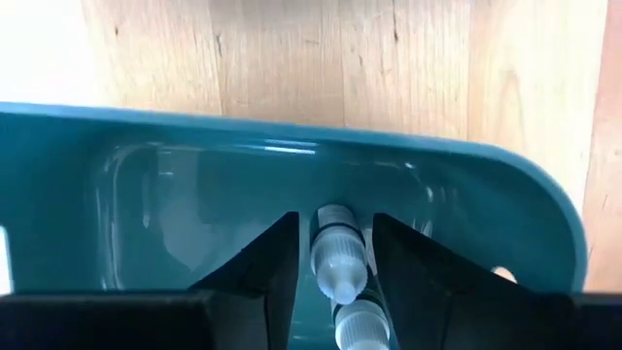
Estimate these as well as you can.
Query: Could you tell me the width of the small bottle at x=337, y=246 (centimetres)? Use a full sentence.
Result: The small bottle at x=337, y=246 measures 1.7 cm across.
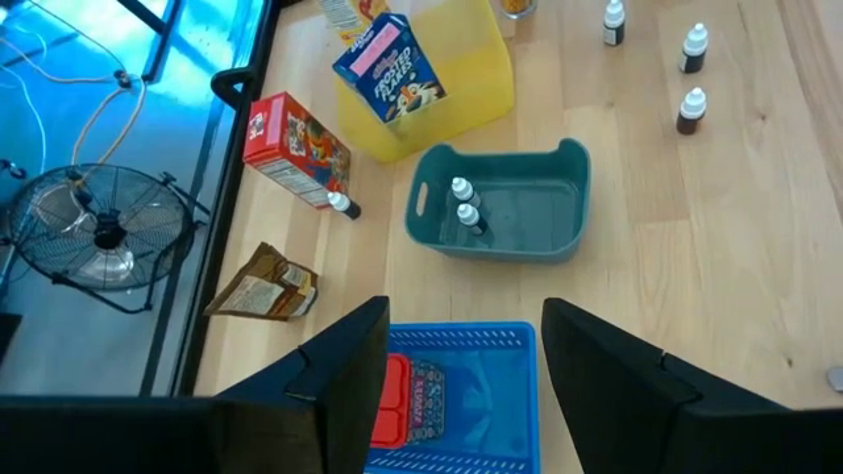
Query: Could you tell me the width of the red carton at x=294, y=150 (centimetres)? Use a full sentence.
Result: The red carton at x=294, y=150 measures 7.8 cm across.
